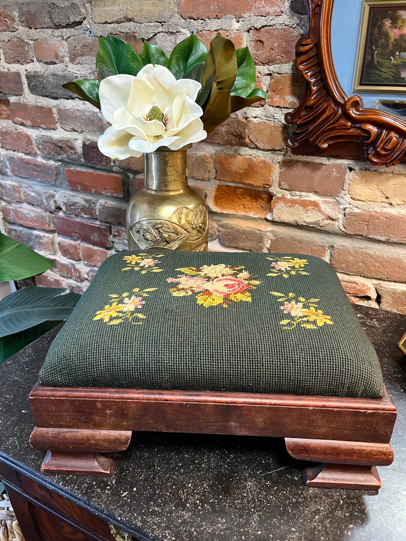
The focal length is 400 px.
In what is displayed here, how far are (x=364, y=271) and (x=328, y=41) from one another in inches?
18.6

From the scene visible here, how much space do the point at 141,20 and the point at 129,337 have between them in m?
0.77

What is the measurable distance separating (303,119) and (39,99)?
0.75m

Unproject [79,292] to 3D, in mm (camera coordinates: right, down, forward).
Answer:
(-408, 72, 1320)

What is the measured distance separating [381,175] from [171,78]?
45 cm

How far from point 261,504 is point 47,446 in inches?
10.6

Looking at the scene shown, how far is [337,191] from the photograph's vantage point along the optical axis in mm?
857

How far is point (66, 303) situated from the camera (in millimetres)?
941

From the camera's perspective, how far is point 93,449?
50 centimetres

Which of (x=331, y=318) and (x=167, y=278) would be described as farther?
(x=167, y=278)

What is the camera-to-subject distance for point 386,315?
82cm

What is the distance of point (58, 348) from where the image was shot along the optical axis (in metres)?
0.49

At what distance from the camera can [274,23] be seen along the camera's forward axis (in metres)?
0.79

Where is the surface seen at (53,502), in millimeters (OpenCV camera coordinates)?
(-208, 323, 557)

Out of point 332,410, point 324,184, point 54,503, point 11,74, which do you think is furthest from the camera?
point 11,74

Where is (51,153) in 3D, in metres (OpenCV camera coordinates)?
(-0.44, -0.34, 1.17)

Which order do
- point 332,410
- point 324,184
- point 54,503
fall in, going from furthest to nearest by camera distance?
1. point 324,184
2. point 54,503
3. point 332,410

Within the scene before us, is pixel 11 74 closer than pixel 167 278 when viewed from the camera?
No

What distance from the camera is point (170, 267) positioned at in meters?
0.65

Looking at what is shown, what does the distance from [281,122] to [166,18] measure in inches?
13.5

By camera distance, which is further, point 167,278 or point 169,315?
point 167,278

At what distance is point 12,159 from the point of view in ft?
4.08

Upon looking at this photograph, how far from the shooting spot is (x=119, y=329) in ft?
1.63
